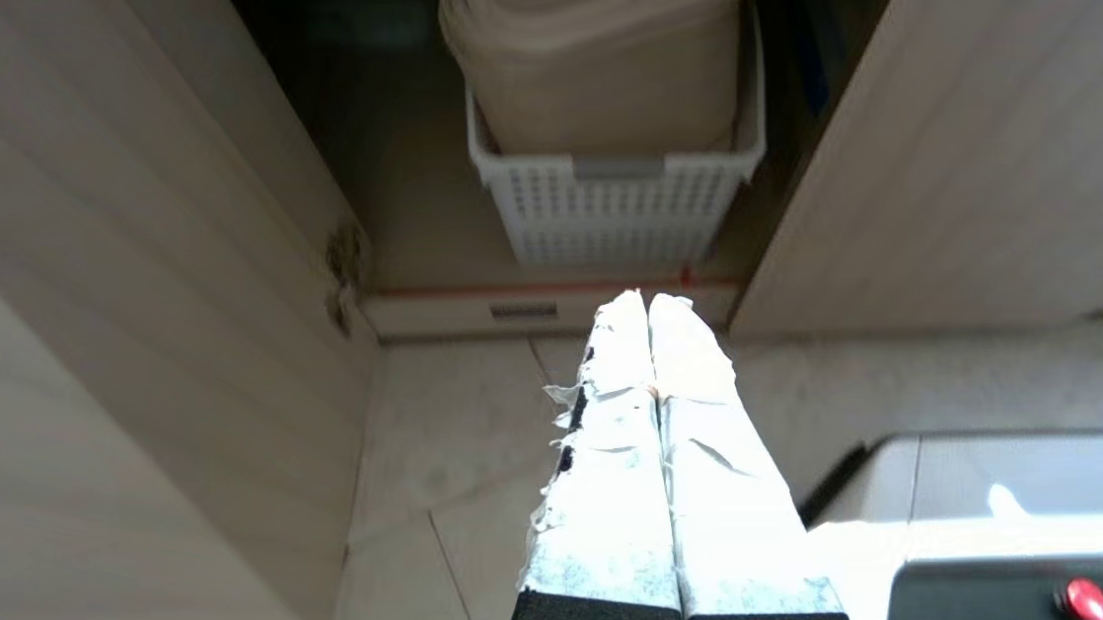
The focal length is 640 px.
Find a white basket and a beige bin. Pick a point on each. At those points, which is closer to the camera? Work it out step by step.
White basket: at (628, 211), depth ≈ 62.9 cm
Beige bin: at (598, 68), depth ≈ 48.9 cm
Comparison: 48.9 < 62.9
Closer: beige bin
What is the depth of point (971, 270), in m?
0.62
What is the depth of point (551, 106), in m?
0.52
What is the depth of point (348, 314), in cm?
63.4
